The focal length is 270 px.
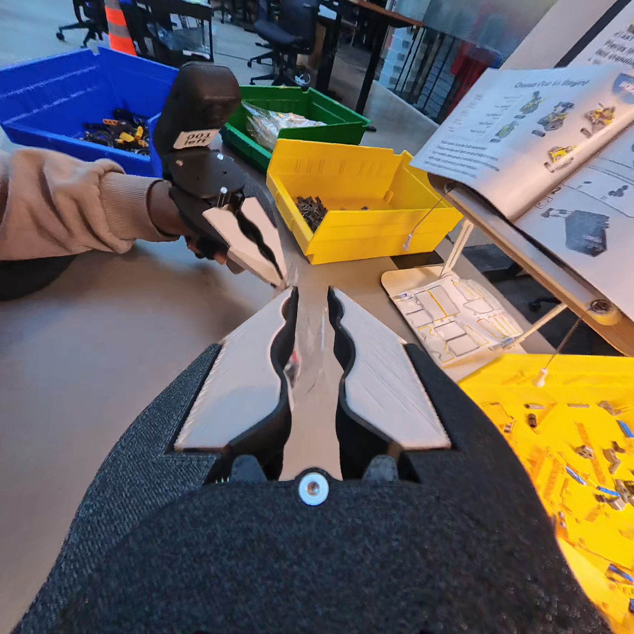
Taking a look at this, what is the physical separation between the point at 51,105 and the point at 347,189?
0.52 metres

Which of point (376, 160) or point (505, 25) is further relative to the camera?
point (505, 25)

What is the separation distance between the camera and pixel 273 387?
7.8 centimetres

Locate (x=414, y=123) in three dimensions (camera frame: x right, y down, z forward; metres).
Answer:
(1.447, -2.877, 3.958)

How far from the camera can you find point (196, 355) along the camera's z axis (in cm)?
28.8

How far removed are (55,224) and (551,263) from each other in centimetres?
48.6

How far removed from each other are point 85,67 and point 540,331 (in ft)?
6.88

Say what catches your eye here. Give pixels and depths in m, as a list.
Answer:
- bag [310, 343]: 0.330 m
- open booklet [531, 120]: 0.249 m

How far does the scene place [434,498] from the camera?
51 millimetres

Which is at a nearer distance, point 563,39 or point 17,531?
point 17,531

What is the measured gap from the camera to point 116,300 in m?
0.31

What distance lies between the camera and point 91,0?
1.95m

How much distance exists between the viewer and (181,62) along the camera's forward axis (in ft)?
6.51

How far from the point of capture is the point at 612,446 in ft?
1.08

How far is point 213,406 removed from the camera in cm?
7.2

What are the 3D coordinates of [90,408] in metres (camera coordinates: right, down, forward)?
(-0.200, 0.081, 0.236)

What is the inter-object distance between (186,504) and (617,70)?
0.39m

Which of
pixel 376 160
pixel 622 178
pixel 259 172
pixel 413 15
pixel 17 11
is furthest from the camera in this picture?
pixel 413 15
